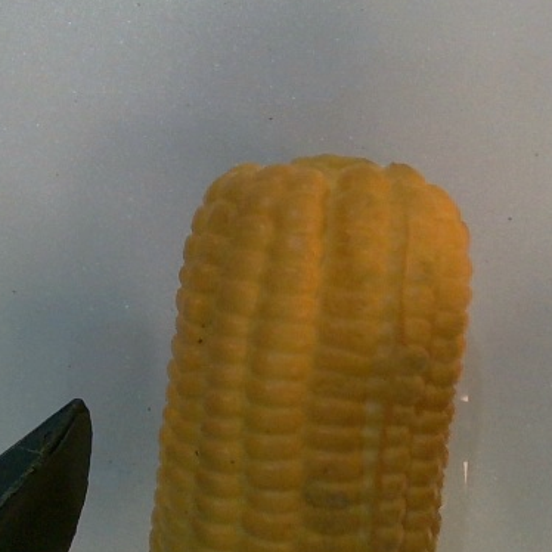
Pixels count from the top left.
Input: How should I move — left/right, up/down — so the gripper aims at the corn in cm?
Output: 0.3 cm left, 1.8 cm up
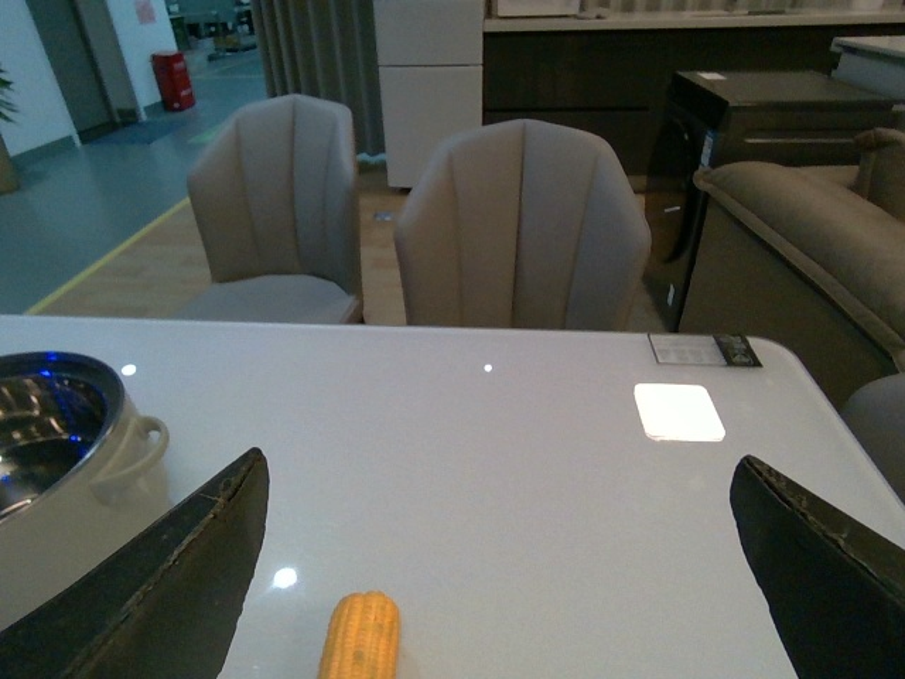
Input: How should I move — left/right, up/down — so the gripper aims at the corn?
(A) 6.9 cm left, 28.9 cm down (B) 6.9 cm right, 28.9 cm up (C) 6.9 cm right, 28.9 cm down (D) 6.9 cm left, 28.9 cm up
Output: (A)
